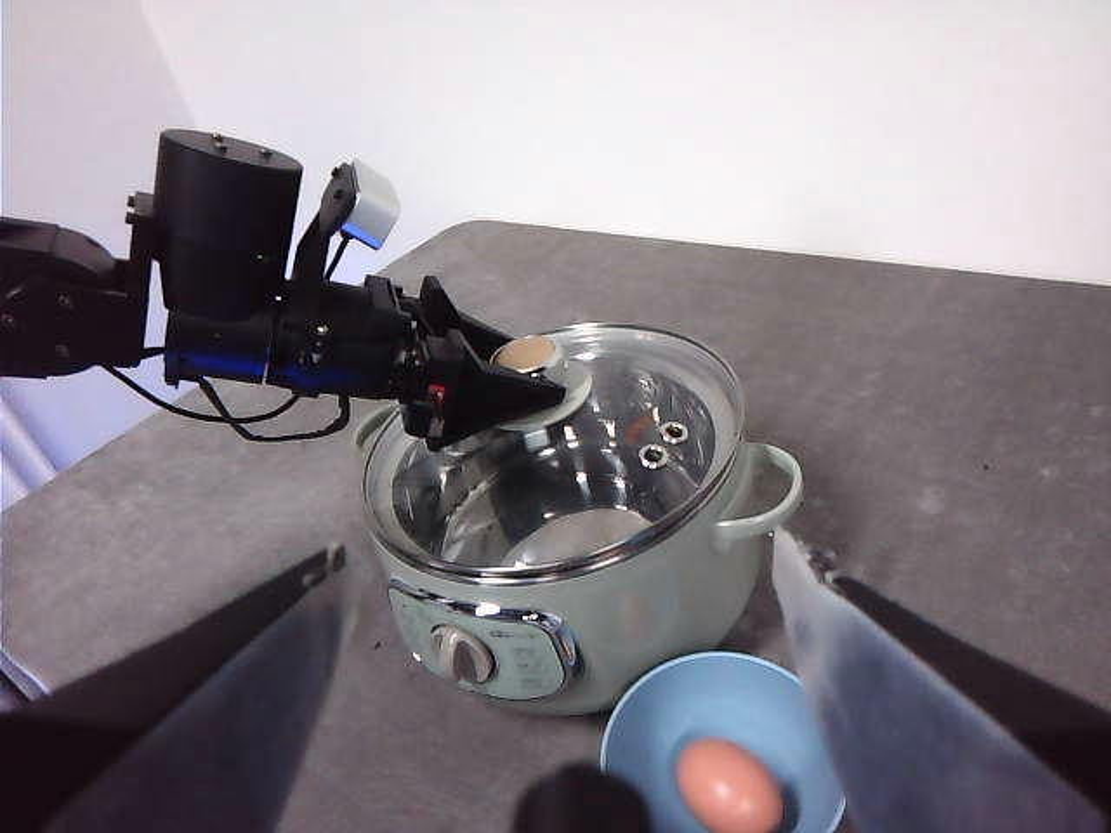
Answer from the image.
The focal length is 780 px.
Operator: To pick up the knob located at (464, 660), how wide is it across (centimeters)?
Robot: 3.1 cm.
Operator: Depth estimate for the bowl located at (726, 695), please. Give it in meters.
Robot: 0.430 m.
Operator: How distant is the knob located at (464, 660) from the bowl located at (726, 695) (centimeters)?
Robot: 14.4 cm.
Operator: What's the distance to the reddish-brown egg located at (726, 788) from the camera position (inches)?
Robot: 15.3 in.
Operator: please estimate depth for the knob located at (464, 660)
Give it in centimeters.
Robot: 42.2 cm.
